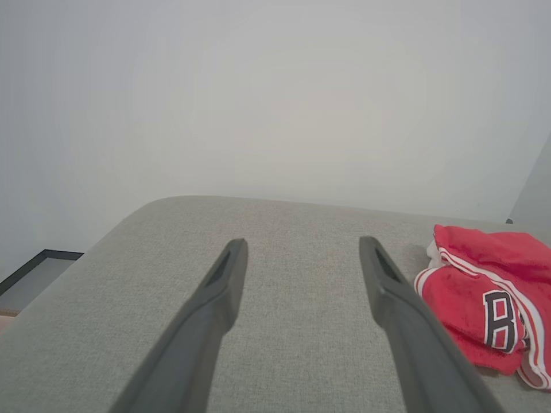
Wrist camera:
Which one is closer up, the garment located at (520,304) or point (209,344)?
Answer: Point (209,344).
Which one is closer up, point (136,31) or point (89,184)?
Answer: Point (136,31).
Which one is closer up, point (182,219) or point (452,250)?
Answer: Point (452,250).
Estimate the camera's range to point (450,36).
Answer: 554 millimeters.
